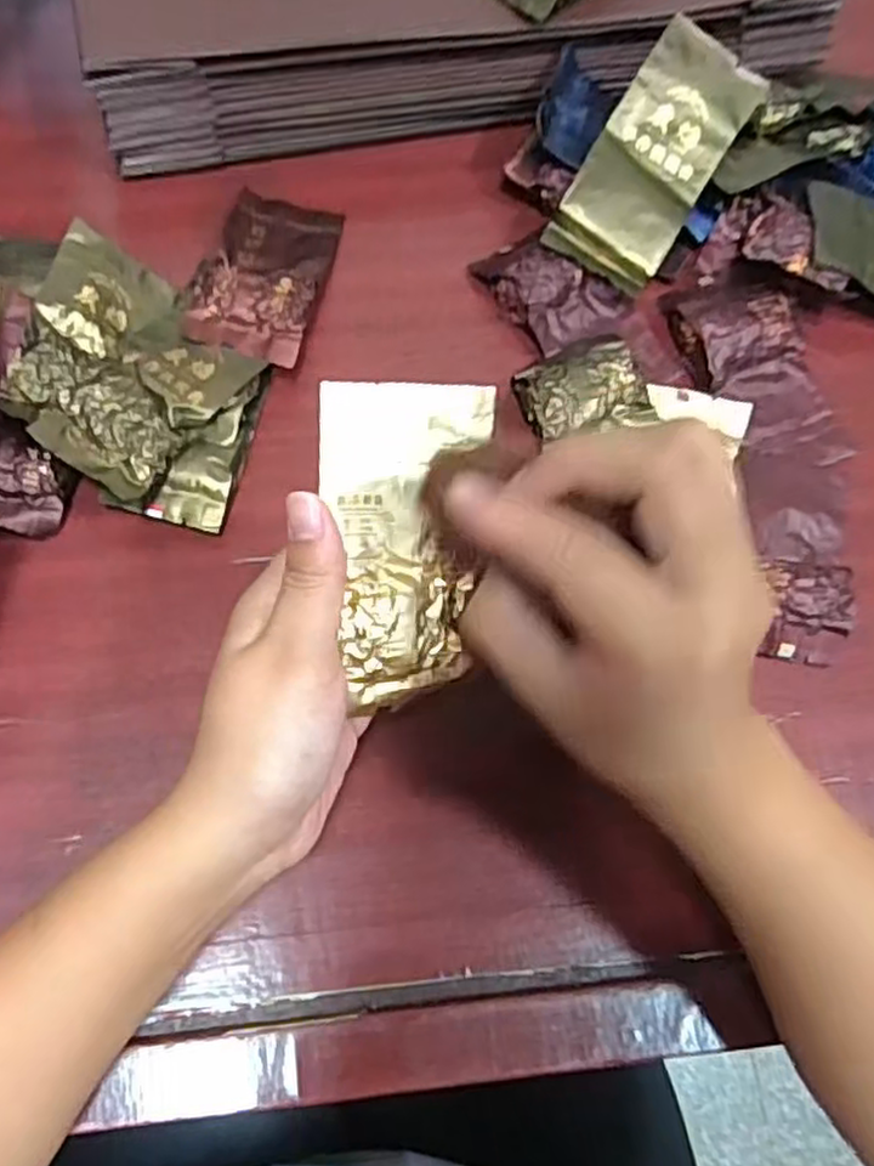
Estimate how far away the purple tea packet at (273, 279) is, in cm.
41.8
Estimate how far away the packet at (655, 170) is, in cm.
41.3
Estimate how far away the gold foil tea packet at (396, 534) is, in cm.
28.7
